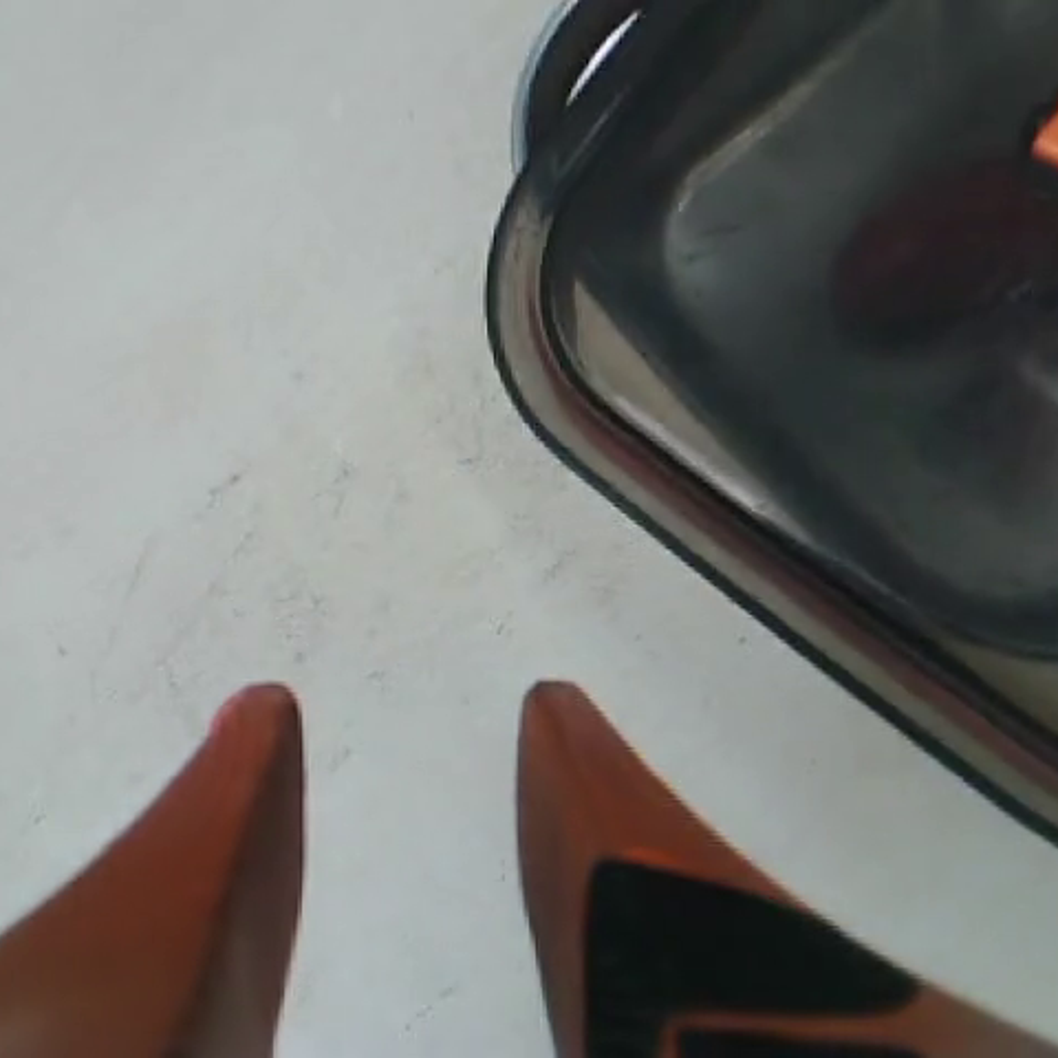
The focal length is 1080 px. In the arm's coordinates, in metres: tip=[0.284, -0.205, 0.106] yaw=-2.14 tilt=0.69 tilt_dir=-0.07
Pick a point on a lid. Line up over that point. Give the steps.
Lid: pixel (840, 331)
Going straight down, the gripper lands at: (612, 754)
Offset right in the image ≈ 0.052 m
Offset up in the image ≈ 0.086 m
Image right, in the arm's axes = (cos(yaw), sin(yaw)) = (cos(-2.14), sin(-2.14)) = (-0.539, -0.842)
Image up, in the arm's axes = (-sin(yaw), cos(yaw)) = (0.842, -0.539)
Move = offset right * image right + offset up * image up = 0.052 * (-0.539, -0.842) + 0.086 * (0.842, -0.539) = (0.044, -0.090) m
Target = tip + move = (0.284, -0.205) + (0.044, -0.090) = (0.328, -0.295) m
Length of the move = sqrt(0.044^2 + (-0.090)^2) = 0.100 m
Lined up before moving (within 0.02 m)? 0.100 >= 0.02, so no
